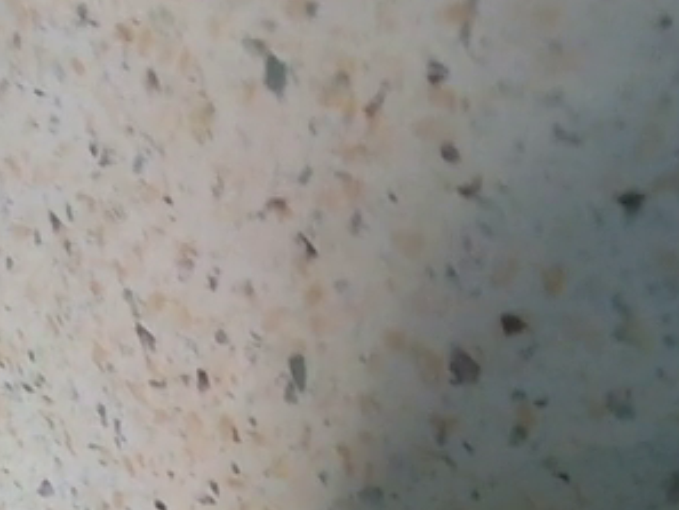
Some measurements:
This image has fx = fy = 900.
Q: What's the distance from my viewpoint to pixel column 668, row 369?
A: The z-distance from the camera to pixel column 668, row 369 is 2.9 in.
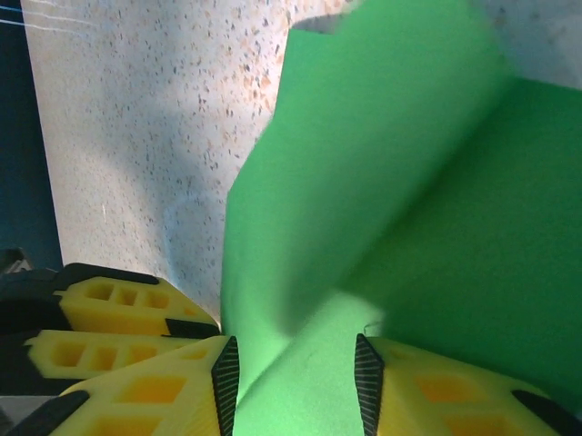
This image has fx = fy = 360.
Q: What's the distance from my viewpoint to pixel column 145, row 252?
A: The z-distance from the camera to pixel column 145, row 252 is 9.5 in.
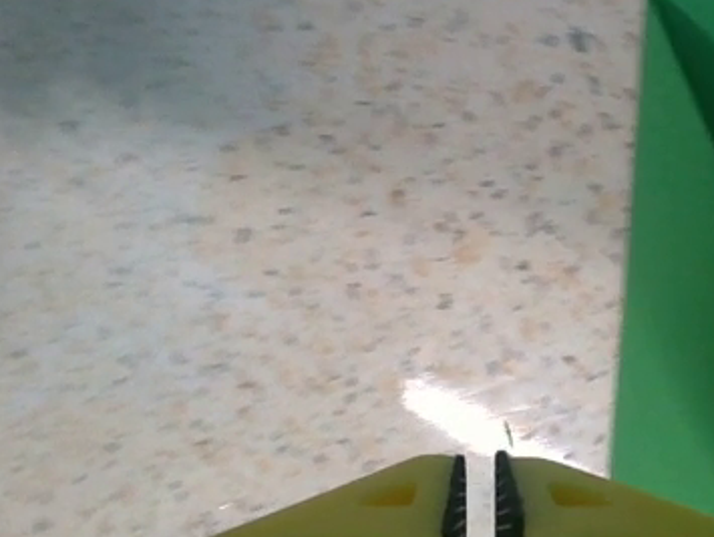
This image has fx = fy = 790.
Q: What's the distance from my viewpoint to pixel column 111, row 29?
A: The z-distance from the camera to pixel column 111, row 29 is 8.8 in.
